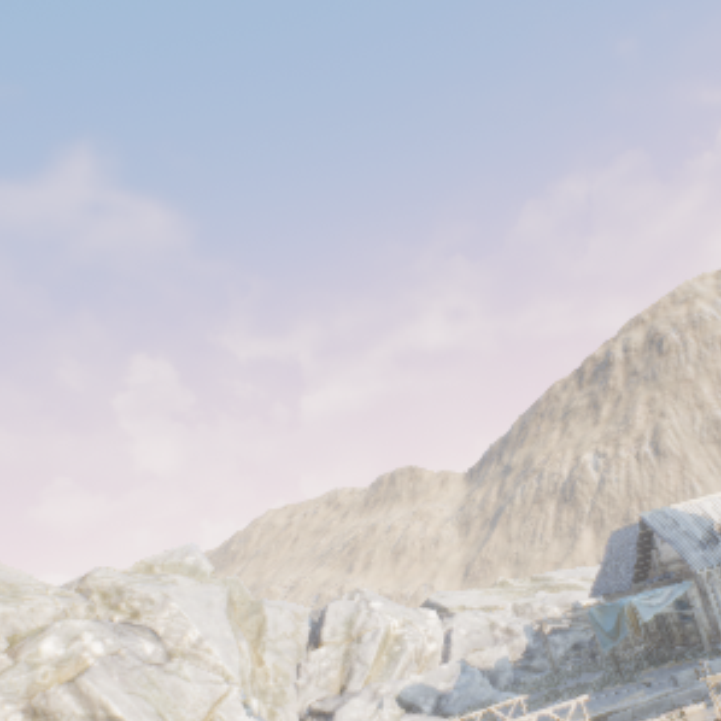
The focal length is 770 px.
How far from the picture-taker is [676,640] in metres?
31.1

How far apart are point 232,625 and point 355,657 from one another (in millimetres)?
6896

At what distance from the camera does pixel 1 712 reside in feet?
102

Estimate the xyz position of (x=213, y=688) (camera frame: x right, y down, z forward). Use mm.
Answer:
(-6696, 15508, 35258)

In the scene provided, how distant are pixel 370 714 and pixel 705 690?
1742 cm

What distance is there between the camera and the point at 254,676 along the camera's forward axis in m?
37.9

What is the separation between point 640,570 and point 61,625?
2587 centimetres

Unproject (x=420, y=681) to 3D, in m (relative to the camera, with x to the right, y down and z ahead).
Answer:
(3.07, 16.19, 36.44)

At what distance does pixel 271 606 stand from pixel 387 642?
7528 millimetres

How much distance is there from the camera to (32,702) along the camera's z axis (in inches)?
1240

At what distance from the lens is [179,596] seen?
130ft

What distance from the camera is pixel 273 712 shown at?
35878 millimetres

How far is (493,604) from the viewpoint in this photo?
52.0 m

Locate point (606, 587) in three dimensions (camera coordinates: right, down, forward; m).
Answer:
(12.54, 11.65, 36.50)

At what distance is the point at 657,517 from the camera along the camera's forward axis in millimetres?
31725

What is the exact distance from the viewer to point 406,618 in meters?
41.8
